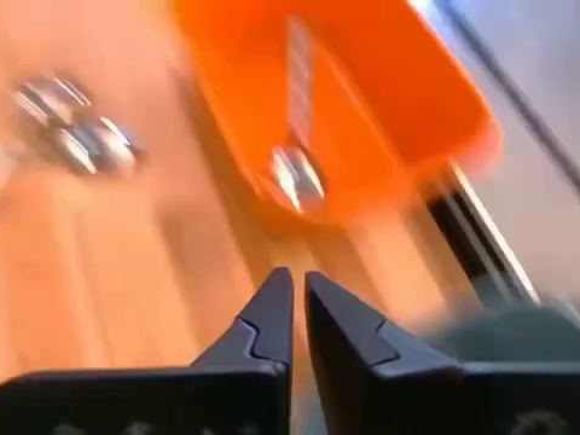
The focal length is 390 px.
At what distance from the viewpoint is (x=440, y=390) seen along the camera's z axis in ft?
0.137

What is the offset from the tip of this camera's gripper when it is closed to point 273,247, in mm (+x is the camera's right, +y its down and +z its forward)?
(-16, 0, 142)

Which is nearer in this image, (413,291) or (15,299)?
(15,299)

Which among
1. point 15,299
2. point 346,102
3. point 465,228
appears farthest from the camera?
point 346,102

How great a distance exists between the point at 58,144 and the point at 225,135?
119 mm

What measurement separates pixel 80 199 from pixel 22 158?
0.159 feet

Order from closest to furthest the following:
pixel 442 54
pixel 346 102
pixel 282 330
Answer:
pixel 282 330, pixel 442 54, pixel 346 102

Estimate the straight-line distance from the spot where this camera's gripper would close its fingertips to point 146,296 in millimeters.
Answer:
146

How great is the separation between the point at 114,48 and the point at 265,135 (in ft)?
0.451

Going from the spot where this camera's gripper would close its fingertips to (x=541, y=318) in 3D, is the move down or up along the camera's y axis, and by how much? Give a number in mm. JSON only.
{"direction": "down", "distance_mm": 28}

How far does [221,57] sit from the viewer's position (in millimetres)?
304

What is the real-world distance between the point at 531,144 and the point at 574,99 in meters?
0.421

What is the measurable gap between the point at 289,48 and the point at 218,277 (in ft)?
0.638

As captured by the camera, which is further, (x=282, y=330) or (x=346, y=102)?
(x=346, y=102)

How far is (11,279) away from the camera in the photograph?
0.211 metres

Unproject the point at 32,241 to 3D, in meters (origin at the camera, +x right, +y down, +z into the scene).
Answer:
(-0.152, 0.014, 0.222)

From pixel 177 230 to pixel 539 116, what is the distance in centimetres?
181.3

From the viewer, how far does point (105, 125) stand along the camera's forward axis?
263mm

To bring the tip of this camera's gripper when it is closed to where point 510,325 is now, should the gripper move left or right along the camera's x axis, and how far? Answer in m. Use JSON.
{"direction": "right", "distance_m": 0.096}

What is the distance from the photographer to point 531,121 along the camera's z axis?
1612 mm

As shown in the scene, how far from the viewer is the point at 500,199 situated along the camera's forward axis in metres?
1.379

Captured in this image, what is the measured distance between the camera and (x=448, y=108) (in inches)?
9.69

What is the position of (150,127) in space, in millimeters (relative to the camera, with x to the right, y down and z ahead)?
(-98, -63, 270)

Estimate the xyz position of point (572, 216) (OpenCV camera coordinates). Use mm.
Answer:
(986, -2, 1413)

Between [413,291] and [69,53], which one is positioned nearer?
[413,291]

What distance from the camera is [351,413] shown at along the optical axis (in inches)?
2.64

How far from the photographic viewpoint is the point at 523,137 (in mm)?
1537
